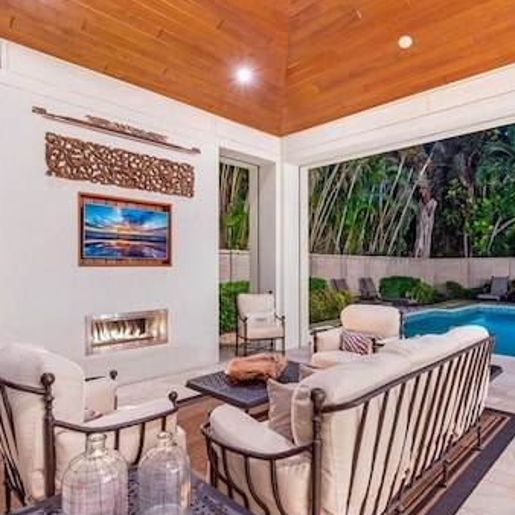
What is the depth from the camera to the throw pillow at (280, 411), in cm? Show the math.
Edges: (297, 383), (291, 442)
Actual size across the line of sight ≈ 27.2 cm
Size in the image = √((297 - 291)² + (442 - 383)²) = 59 px
Focal length ≈ 390 px
Distance from the camera = focal length · actual size / size in the image = 390 · 27.2 / 59 = 179.8 cm
